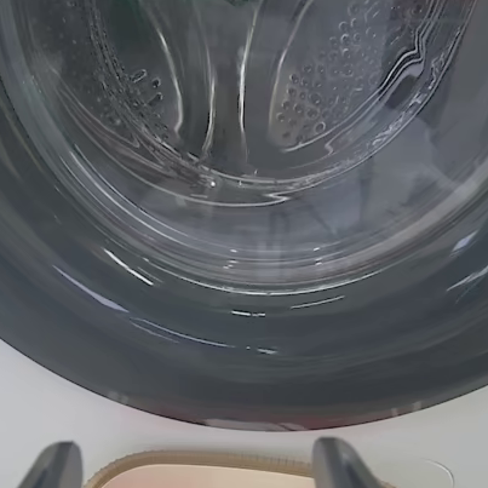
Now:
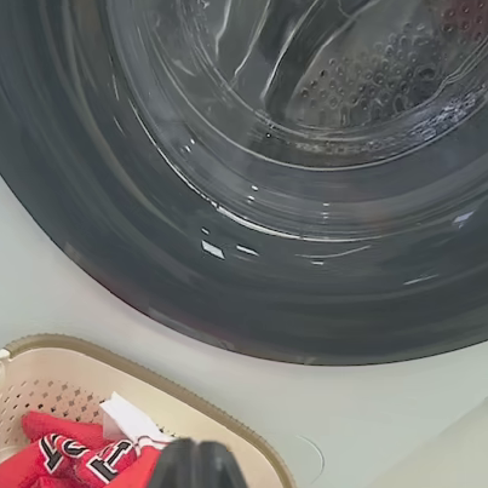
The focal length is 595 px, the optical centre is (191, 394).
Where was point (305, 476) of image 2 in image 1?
out of view
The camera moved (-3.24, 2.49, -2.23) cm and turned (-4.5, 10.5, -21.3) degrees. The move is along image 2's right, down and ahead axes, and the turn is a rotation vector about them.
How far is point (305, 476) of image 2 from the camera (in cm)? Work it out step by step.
In image 1: out of view, so can't triangulate
Depth: about 61.2 cm
